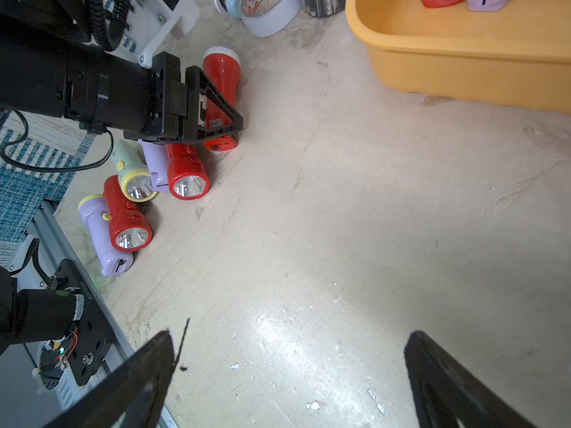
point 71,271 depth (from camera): 0.397 m
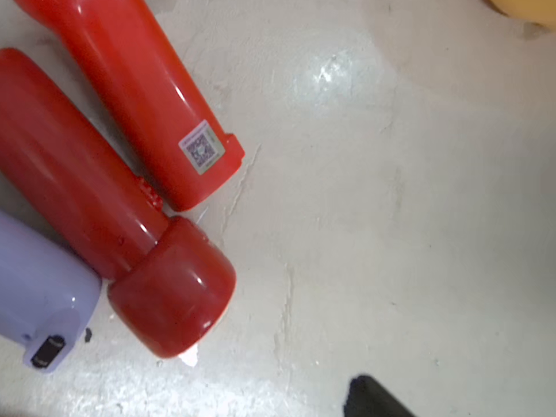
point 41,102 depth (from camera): 0.118 m
